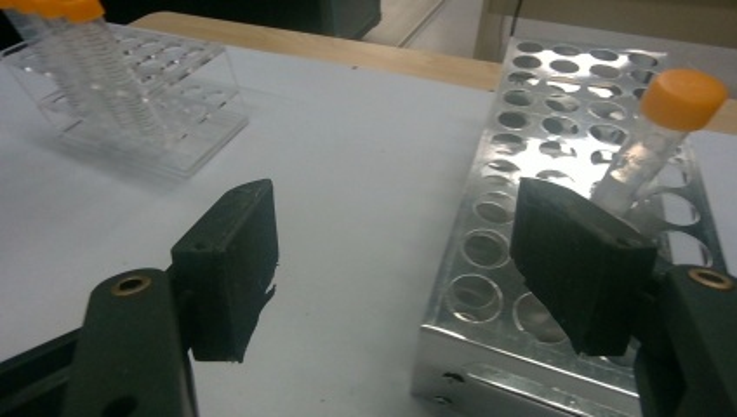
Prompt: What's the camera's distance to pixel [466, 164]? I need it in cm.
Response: 29.4 cm

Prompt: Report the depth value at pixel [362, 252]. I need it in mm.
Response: 240 mm

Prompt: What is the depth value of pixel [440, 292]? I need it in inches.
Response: 5.4 in

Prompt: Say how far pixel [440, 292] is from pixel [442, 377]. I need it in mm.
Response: 41 mm

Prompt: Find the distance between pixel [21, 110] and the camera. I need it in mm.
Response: 369 mm

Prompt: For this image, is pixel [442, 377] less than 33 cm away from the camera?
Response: yes

